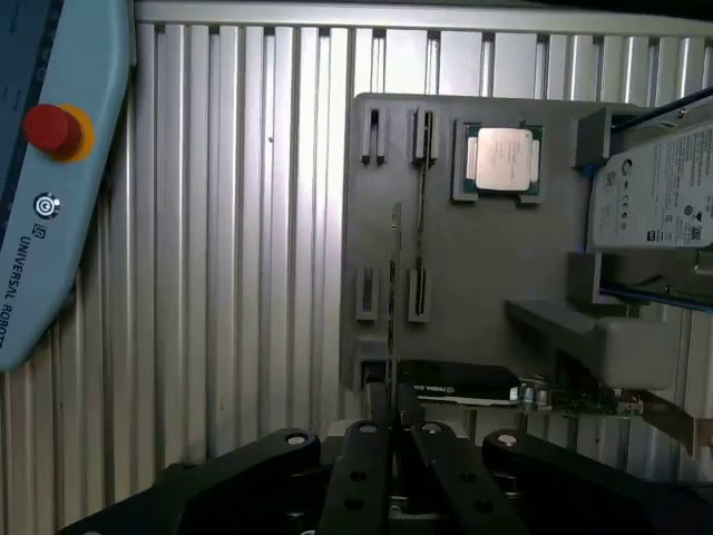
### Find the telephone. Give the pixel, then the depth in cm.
I don't see the telephone anywhere in the frame.

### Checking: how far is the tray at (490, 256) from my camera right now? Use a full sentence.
Measured from the camera, the tray at (490, 256) is 31.8 centimetres away.

